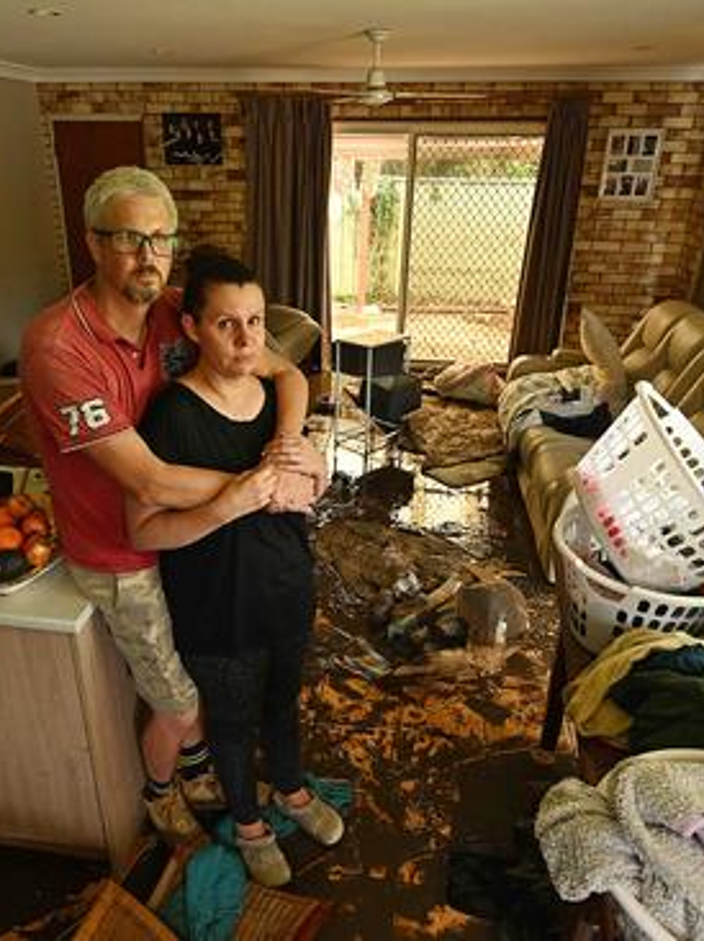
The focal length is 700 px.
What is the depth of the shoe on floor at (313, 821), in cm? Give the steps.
Edges: (275, 794), (336, 844)
True size ≈ 19.8 cm
Size in the image = √((336 - 275)² + (844 - 794)²) = 79 px
Depth = focal length × true size / size in the image = 700 × 19.8 / 79 = 175.4 cm
